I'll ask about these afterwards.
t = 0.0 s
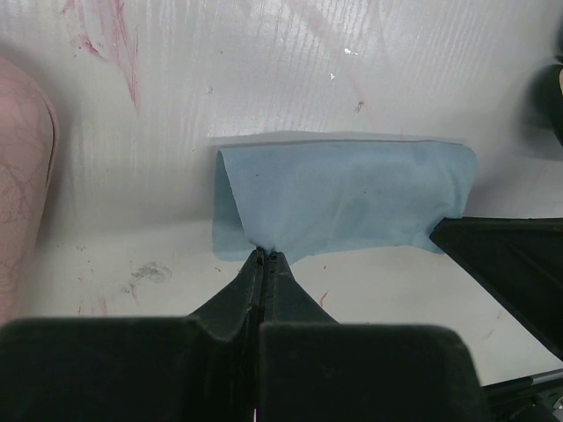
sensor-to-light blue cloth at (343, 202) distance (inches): 7
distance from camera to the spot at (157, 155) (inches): 6
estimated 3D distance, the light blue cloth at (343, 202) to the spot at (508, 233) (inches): 3
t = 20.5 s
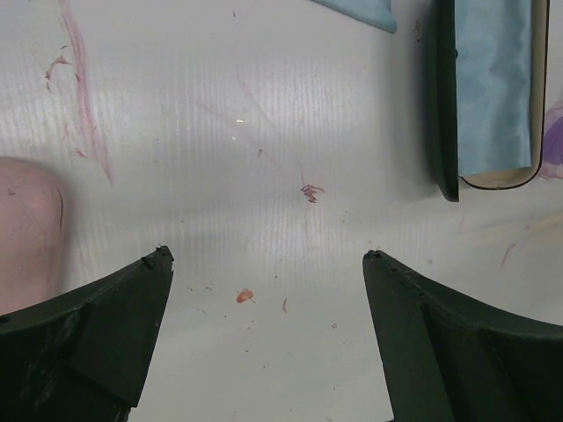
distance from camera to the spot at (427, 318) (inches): 3
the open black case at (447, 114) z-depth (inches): 9
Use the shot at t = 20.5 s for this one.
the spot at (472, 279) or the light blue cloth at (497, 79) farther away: spot at (472, 279)
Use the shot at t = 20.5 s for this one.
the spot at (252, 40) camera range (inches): 9
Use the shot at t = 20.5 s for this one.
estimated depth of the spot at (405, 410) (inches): 4
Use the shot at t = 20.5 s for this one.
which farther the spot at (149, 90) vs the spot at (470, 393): spot at (149, 90)
